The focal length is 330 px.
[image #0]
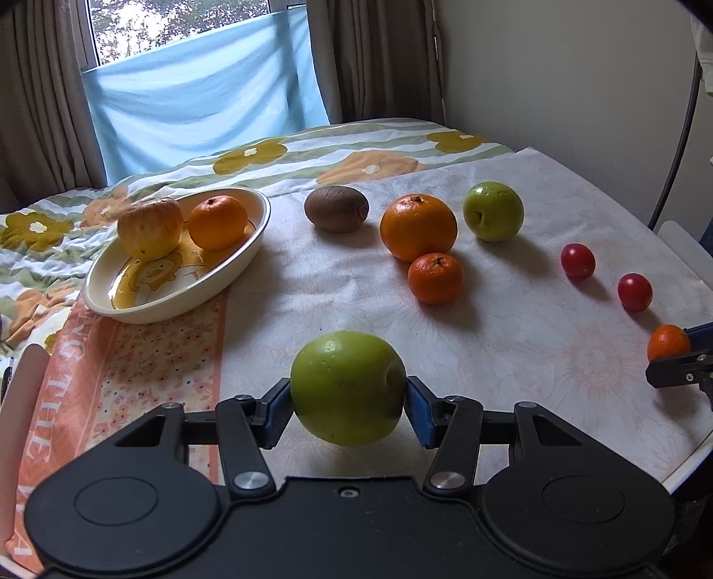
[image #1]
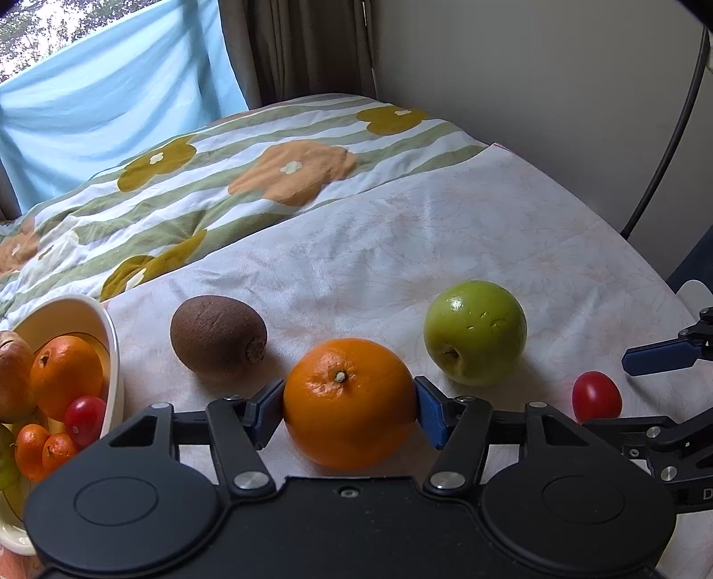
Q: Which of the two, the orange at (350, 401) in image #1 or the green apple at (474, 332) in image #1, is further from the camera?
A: green apple
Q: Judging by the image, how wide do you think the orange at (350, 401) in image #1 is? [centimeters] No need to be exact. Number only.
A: 5
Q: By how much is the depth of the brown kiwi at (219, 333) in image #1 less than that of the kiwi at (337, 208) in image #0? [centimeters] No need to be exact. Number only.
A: 12
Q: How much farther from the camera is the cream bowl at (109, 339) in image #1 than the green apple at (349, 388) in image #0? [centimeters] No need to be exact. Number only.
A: 4
